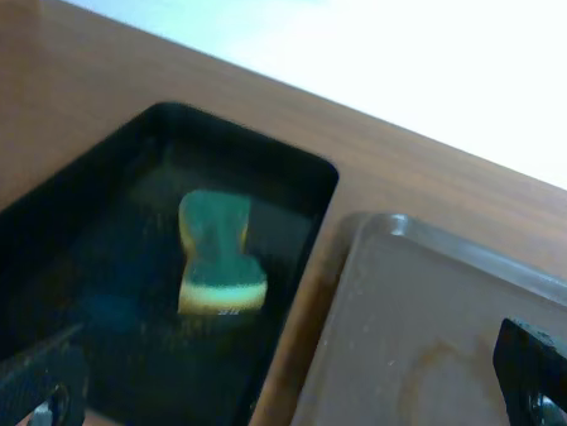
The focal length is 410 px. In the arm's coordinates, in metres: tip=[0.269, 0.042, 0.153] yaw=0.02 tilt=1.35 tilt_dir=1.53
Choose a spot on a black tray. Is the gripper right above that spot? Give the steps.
Black tray: pixel (73, 261)
Where the gripper would land: below the image
Gap right in the image: about -0.119 m
Gap up in the image: about 0.137 m
Image right, in the arm's axes = (cos(yaw), sin(yaw)) = (cos(0.02), sin(0.02)) = (1.000, 0.020)
Image up, in the arm's axes = (-sin(yaw), cos(yaw)) = (-0.020, 1.000)
Move = gap right * image right + gap up * image up = -0.119 * (1.000, 0.020) + 0.137 * (-0.020, 1.000) = (-0.122, 0.135) m
New position = tip + move = (0.269, 0.042) + (-0.122, 0.135) = (0.147, 0.177) m
Distance to move = sqrt((-0.122)^2 + 0.135^2) = 0.182 m
Lined up (within 0.02 m)? 0.182 >= 0.02, so no
